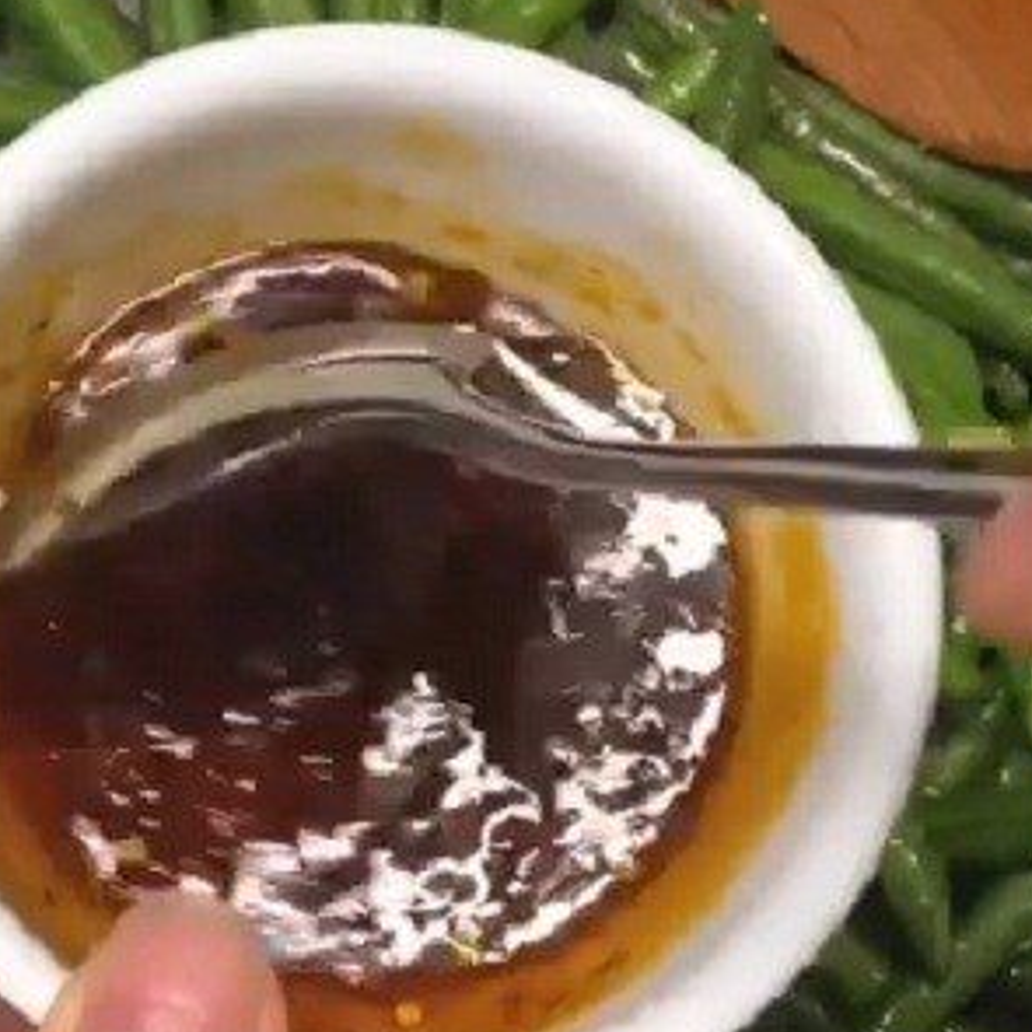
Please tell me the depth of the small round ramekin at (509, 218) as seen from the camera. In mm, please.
376 millimeters
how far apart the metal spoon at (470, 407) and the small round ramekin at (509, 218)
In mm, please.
22 millimeters
